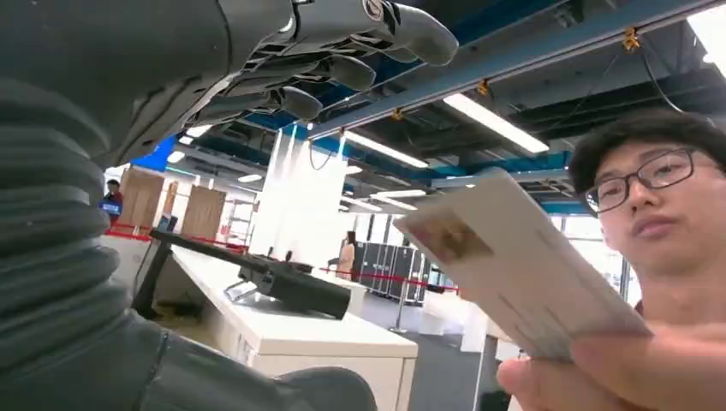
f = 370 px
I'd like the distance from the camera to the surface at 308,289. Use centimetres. 52.9
